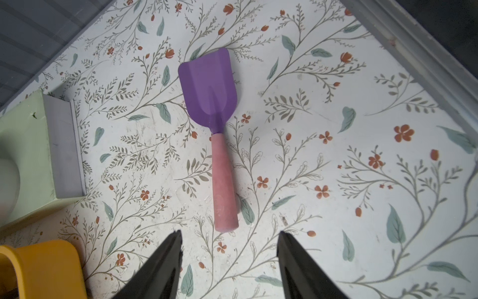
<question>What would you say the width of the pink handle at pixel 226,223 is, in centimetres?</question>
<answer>2.3 centimetres</answer>
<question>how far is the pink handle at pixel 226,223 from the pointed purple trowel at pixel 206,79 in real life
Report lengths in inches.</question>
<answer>6.4 inches</answer>
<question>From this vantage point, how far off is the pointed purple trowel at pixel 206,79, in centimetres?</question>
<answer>21.8 centimetres</answer>
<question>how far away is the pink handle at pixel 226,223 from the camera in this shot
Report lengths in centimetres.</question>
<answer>16.9 centimetres</answer>
